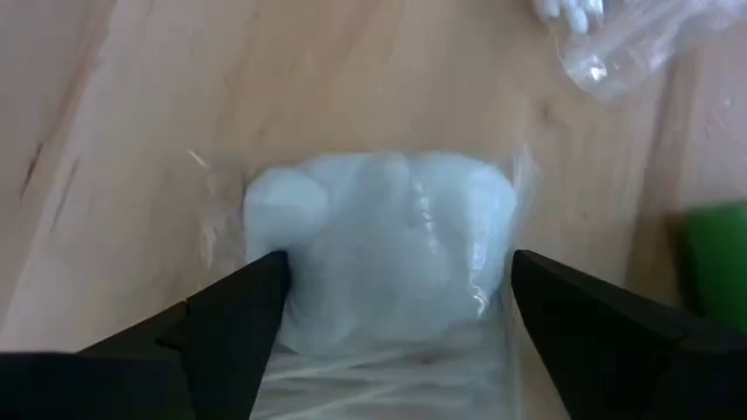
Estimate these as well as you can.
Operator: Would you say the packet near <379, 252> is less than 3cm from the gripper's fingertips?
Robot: Yes
